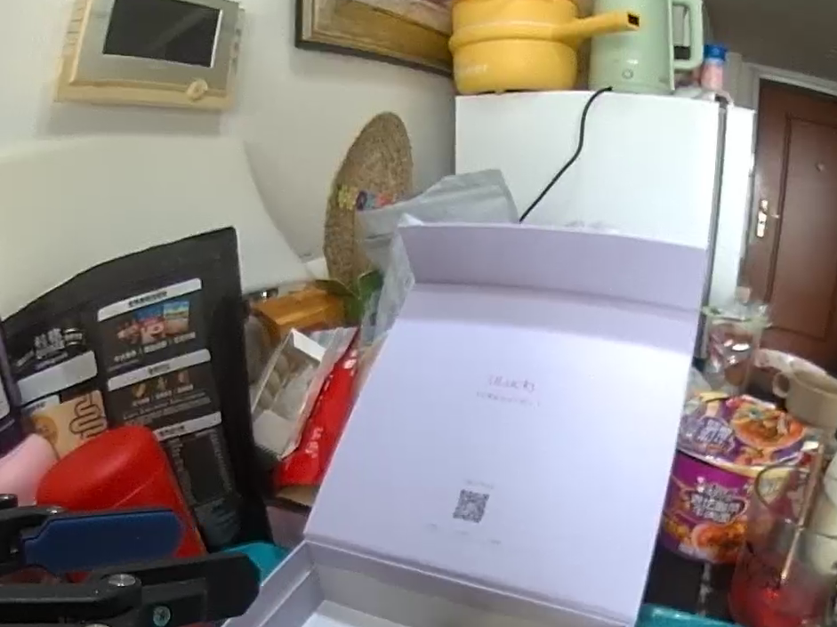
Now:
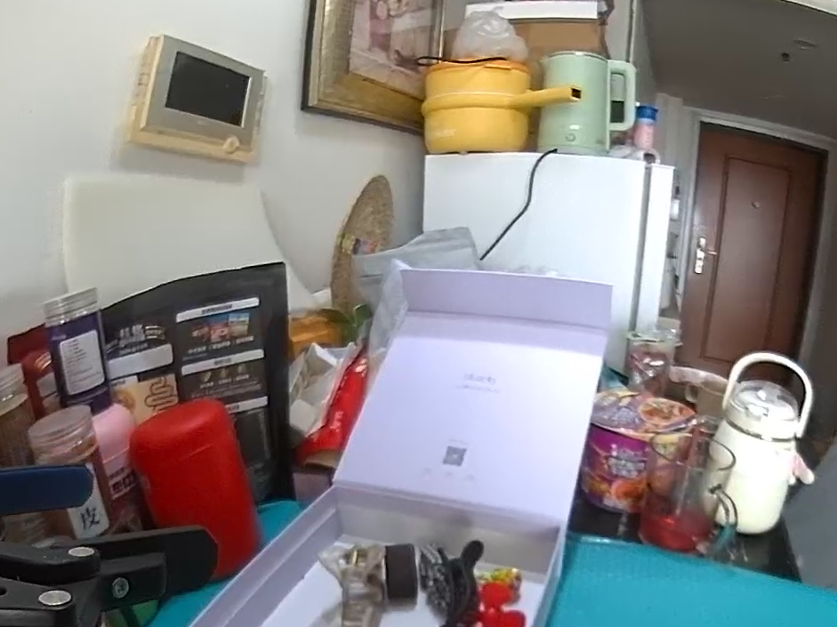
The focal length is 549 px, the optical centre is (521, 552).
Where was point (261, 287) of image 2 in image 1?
[206, 263]
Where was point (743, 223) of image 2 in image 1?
[806, 187]
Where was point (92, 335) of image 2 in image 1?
out of view
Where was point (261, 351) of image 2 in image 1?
[206, 352]
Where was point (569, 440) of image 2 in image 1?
[643, 485]
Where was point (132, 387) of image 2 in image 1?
[54, 410]
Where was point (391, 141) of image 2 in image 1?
[412, 82]
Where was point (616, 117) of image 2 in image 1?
[681, 54]
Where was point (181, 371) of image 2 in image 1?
[107, 386]
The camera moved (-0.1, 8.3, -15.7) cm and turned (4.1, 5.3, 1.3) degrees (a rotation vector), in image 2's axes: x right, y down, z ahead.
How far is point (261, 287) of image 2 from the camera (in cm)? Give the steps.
In image 1: (206, 263)
Lens distortion: too large to triangulate
Depth by eye ~ 45.1 cm
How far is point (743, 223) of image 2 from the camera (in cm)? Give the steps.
In image 1: (806, 187)
Lens distortion: too large to triangulate
Depth by eye ~ 305.4 cm
